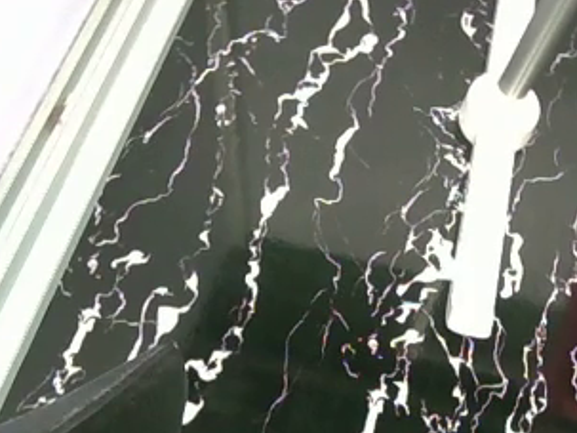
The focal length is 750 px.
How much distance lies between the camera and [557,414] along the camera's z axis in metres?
0.46

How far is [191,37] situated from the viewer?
1.966 feet

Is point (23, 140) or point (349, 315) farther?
point (23, 140)

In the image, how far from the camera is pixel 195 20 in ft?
1.99

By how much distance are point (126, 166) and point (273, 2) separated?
184 mm

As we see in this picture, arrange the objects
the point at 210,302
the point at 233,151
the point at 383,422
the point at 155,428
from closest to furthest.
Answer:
the point at 155,428
the point at 383,422
the point at 210,302
the point at 233,151

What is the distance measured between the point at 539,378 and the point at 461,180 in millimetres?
158

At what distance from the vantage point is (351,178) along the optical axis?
1.786 ft

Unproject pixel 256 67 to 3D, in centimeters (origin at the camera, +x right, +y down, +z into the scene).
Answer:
(-2.2, -11.2, 58.8)

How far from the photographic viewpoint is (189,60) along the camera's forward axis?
0.59m

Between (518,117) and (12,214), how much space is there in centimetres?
36.0

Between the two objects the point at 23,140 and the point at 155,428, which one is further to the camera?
the point at 23,140

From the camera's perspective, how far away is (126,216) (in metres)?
0.53

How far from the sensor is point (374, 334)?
489 mm

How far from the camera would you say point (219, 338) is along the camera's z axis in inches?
19.18

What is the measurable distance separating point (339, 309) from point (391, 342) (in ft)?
0.13

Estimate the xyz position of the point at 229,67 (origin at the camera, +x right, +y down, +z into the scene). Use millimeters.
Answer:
(-42, -111, 587)

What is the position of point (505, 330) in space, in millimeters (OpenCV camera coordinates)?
(148, 78, 491)

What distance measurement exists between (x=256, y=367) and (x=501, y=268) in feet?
0.60

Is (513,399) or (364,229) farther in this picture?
(364,229)

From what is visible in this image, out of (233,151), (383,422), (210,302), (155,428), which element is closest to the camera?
(155,428)

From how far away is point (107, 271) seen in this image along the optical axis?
50.8 cm

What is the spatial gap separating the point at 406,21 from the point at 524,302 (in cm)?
25.5
